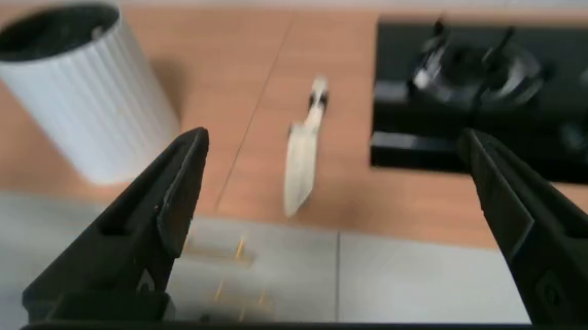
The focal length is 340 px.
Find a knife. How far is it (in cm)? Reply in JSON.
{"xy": [304, 131], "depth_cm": 52.5}
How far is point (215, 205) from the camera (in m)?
0.460
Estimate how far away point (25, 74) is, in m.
0.333
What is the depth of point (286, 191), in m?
0.460
